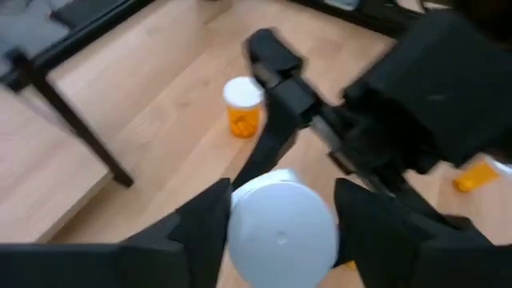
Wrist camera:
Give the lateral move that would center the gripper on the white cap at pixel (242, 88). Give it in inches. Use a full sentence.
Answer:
The left/right gap between the gripper fingers and the white cap at pixel (242, 88) measures 1.1 in left.
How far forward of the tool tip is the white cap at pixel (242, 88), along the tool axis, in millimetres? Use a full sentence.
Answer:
Along where the gripper points, the separation between its tips and the white cap at pixel (242, 88) is 194 mm.
